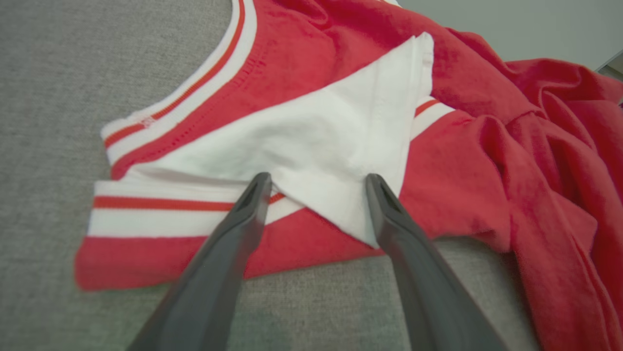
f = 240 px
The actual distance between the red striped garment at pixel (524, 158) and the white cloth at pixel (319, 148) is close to 0.103 metres.
